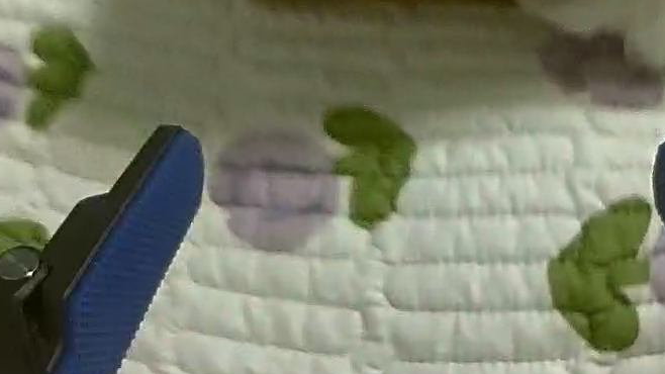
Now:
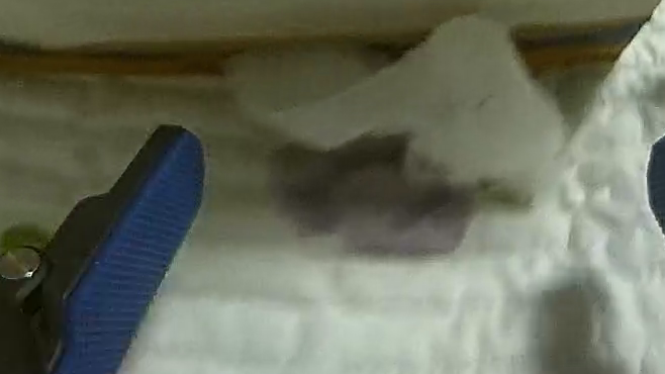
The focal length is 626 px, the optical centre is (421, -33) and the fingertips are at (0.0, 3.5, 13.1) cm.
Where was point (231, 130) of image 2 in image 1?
[503, 35]
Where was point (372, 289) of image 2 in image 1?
[612, 125]
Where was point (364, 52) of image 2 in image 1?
out of view
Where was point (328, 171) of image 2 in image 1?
[576, 55]
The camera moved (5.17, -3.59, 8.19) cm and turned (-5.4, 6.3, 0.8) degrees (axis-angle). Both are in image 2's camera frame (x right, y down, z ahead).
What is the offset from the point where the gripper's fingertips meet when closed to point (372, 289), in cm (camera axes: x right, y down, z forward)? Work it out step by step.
Match in image 1: (612, 125)
Lens distortion: too large to triangulate
Depth ≈ 11.8 cm
Right of the camera ≈ -1.0 cm
Down from the camera ≈ 6.7 cm
From the fingertips = (right, down, depth) - fingertips = (-1.0, 6.7, 11.8) - (0.0, 3.5, 13.1) = (-1.0, 3.2, -1.3) cm
Would the fingertips close on that exact spot? no
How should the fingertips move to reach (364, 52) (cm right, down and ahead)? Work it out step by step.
Match in image 1: out of view, so can't triangulate
Depth ≈ 13.3 cm
Right of the camera = (x - centre x) × depth / focal length = (364 - 421) × 13.3 / 626 = -1.2 cm
Down from the camera = (y - centre y) × depth / focal length = (52 - (-33)) × 13.3 / 626 = 1.8 cm
From the fingertips = (right, down, depth) - fingertips = (-1.2, 1.8, 13.3) - (0.0, 3.5, 13.1) = (-1.2, -1.7, 0.2) cm
Would the fingertips close on that exact spot? maybe
